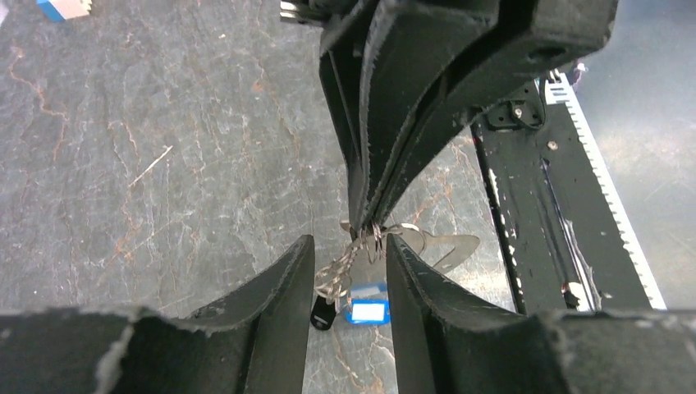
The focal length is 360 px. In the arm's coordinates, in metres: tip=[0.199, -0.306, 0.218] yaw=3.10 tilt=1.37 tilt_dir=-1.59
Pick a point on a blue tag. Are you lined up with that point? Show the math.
Blue tag: at (368, 312)
Where the gripper would land, going straight down: (372, 316)
Offset right in the image ≈ -0.002 m
Offset up in the image ≈ 0.003 m
Image right, in the arm's axes = (cos(yaw), sin(yaw)) = (cos(3.10), sin(3.10)) = (-0.999, 0.042)
Image up, in the arm's axes = (-sin(yaw), cos(yaw)) = (-0.042, -0.999)
Move = offset right * image right + offset up * image up = -0.002 * (-0.999, 0.042) + 0.003 * (-0.042, -0.999) = (0.002, -0.003) m
New position = tip + move = (0.199, -0.306) + (0.002, -0.003) = (0.201, -0.309) m
Distance to move = sqrt(0.002^2 + (-0.003)^2) = 0.004 m
Lined up (within 0.02 m)? 0.004 < 0.02, so yes
